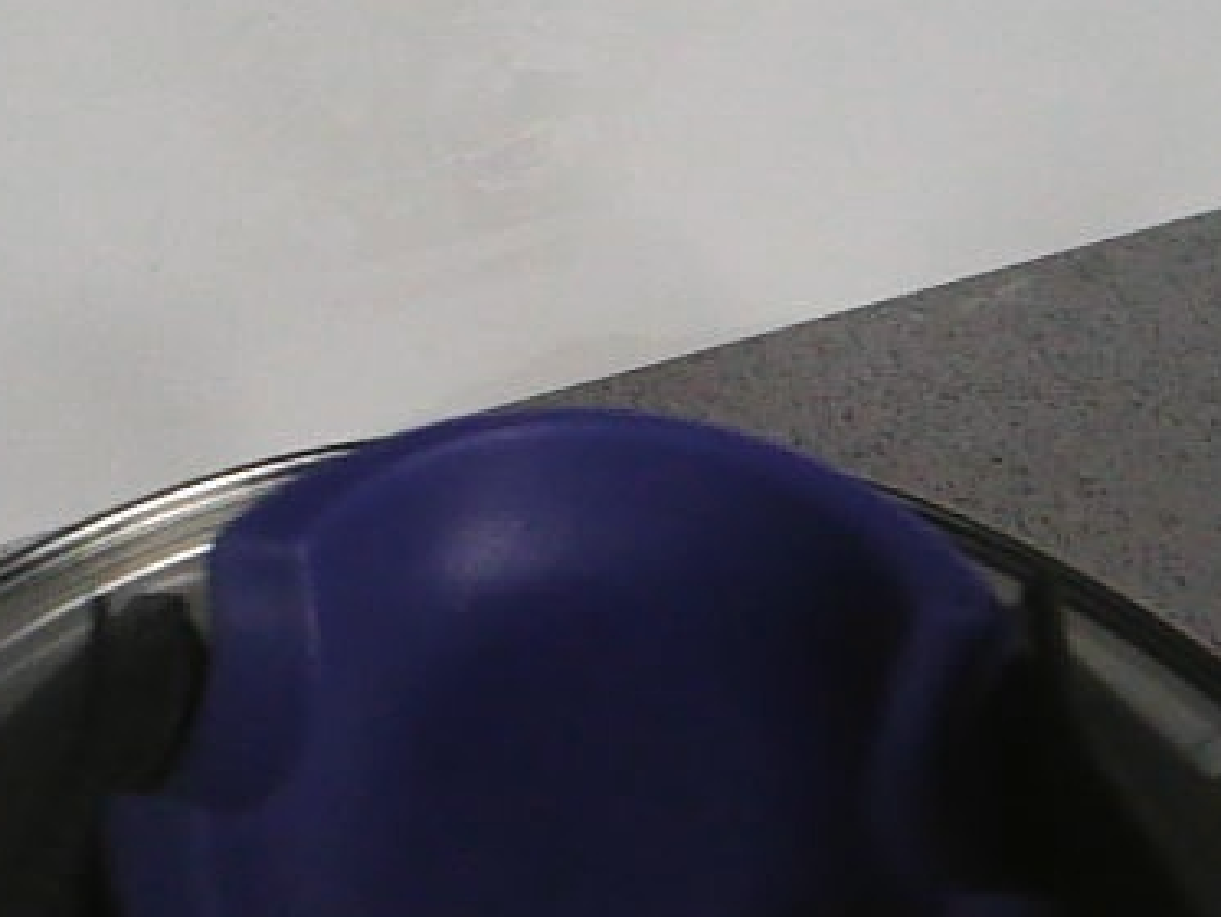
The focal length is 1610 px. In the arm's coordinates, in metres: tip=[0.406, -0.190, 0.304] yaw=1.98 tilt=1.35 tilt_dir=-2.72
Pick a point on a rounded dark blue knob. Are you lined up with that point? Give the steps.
Rounded dark blue knob: pixel (567, 767)
Where the gripper would land if it went straight down: (579, 718)
Gap right in the picture ≈ -0.001 m
Gap up in the picture ≈ -0.005 m
Picture right, in the arm's axes = (cos(yaw), sin(yaw)) = (cos(1.98), sin(1.98)) = (-0.398, 0.917)
Picture up, in the arm's axes = (-sin(yaw), cos(yaw)) = (-0.917, -0.398)
Move = gap right × picture right + gap up × picture up = -0.001 × (-0.398, 0.917) + (-0.005) × (-0.917, -0.398) = (0.005, 0.001) m
Goal = tip + move = (0.406, -0.190) + (0.005, 0.001) = (0.411, -0.189) m
Distance to move = √(0.005² + 0.001²) = 0.005 m
Lined up (within 0.02 m)? 0.005 < 0.02, so yes
